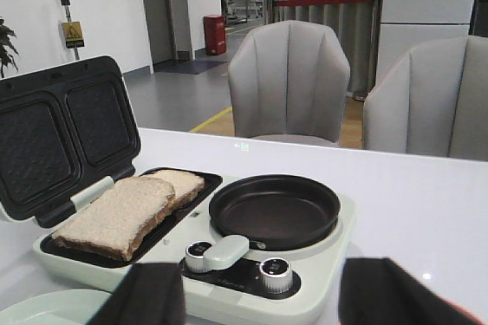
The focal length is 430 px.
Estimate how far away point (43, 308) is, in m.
0.477
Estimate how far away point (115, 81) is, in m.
0.663
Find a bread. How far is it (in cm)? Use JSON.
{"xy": [110, 228], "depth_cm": 49.6}
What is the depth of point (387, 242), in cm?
58.6
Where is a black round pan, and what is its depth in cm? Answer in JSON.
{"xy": [283, 212], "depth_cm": 55.8}
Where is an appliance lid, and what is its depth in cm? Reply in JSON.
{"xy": [58, 132], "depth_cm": 56.7}
